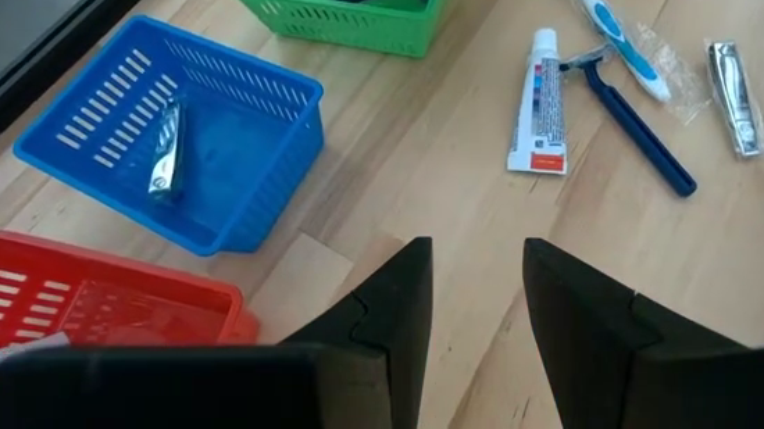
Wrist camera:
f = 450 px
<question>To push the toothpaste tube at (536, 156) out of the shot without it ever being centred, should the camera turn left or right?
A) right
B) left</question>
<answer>B)</answer>
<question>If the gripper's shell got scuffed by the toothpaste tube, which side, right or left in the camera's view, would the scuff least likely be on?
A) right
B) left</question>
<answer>B)</answer>
